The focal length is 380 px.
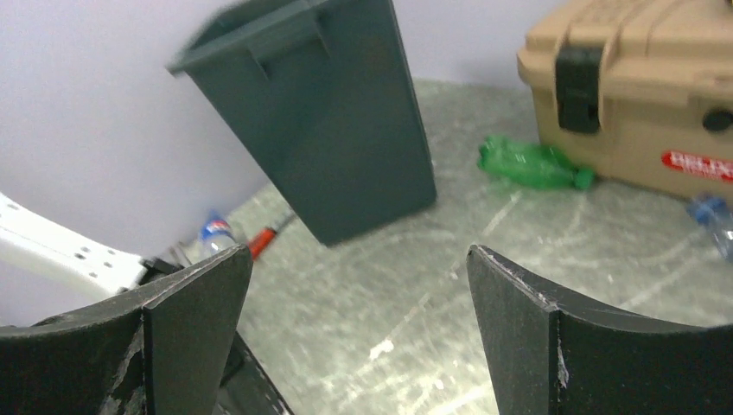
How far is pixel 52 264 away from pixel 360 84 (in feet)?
1.335

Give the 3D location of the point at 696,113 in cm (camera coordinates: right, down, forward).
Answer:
(32.5, -9.3, 37.3)

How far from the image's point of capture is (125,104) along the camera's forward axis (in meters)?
0.653

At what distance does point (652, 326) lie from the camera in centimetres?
6.7

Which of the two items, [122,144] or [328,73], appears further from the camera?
[122,144]

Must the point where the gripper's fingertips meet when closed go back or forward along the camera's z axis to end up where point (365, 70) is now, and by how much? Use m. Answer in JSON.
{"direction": "forward", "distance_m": 0.285}

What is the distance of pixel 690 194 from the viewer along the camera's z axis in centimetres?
43.9

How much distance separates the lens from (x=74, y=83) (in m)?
0.600

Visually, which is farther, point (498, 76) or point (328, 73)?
point (498, 76)

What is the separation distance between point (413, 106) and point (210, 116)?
0.466m

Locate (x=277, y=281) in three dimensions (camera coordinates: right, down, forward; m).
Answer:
(-0.155, 0.122, 0.605)

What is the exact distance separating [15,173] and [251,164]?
38.6 centimetres

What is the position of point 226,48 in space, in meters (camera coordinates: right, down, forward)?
(-0.152, -0.163, 0.388)

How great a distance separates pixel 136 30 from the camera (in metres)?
0.629

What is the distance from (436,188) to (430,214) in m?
0.064

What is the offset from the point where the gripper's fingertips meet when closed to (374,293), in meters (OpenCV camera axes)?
(0.008, 0.103, 0.370)

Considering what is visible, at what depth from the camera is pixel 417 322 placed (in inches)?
18.21

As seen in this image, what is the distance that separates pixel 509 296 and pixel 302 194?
457mm

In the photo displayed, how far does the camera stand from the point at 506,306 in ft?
0.346

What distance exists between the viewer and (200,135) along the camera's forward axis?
748 mm

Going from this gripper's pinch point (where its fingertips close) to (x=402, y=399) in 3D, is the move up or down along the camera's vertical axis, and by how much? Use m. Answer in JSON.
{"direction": "down", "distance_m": 0.191}

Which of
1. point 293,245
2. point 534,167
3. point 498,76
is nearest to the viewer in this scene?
point 534,167

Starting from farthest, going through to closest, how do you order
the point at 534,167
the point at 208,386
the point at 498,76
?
the point at 498,76 > the point at 534,167 > the point at 208,386

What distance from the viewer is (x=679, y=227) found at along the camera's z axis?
1.424 feet

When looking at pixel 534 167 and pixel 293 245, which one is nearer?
pixel 534 167

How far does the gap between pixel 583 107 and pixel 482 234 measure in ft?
0.668

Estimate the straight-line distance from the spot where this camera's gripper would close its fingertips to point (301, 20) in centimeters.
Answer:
31.9
